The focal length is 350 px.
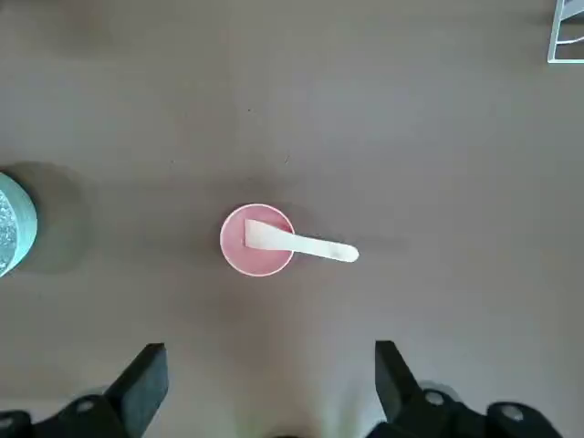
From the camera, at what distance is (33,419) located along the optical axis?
28.13 inches

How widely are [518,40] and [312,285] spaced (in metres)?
0.513

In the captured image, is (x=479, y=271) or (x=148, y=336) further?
(x=148, y=336)

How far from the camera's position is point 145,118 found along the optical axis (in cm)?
58.0

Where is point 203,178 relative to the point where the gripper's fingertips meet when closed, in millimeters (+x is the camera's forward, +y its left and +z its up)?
(444, 143, 126)

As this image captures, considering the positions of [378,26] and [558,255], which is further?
[558,255]

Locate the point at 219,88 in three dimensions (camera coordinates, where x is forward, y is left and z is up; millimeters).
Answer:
(567, 119, 213)

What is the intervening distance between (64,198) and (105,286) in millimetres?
172

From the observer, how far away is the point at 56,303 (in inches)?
25.85

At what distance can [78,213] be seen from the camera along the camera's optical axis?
2.026ft

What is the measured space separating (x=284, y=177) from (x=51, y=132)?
397 millimetres

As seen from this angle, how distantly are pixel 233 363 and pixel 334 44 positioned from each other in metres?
0.593

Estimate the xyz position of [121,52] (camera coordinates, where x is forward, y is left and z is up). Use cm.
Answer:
(55.8, 27.3, 26.8)

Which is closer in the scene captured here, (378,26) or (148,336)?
(378,26)

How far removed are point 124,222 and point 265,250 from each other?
10.02 inches

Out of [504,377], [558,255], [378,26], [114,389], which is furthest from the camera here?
[504,377]

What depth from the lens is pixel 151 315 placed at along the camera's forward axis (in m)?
0.658

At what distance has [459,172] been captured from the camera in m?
0.588

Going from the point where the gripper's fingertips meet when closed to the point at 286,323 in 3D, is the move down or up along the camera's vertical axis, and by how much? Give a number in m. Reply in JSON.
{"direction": "down", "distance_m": 0.136}

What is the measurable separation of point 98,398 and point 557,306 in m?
0.765

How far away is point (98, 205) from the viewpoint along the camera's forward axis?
0.613m

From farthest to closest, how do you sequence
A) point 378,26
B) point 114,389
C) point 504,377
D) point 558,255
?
point 504,377
point 558,255
point 378,26
point 114,389

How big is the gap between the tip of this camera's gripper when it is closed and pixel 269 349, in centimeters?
54.8

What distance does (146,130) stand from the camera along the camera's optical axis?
1.916 ft

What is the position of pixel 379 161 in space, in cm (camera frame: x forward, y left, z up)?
(58.7, -14.3, 9.7)

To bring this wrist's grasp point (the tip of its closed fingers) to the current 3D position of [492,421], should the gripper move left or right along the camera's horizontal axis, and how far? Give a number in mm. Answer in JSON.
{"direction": "right", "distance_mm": 59}

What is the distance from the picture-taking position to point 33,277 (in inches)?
25.43
